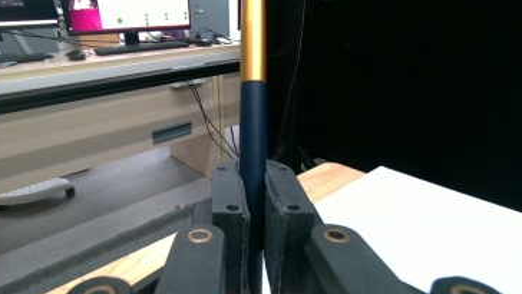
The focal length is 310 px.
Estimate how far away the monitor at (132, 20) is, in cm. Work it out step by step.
Actual size ≈ 59.0 cm
Opposite edges: (65, 20), (190, 20)
Size in the image = 190 − 65 = 125 px
Distance from the camera = focal length × actual size / size in the image = 310 × 59.0 / 125 = 146.3 cm
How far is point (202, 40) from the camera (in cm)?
152.6
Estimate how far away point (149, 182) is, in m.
1.83
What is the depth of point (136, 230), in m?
1.44
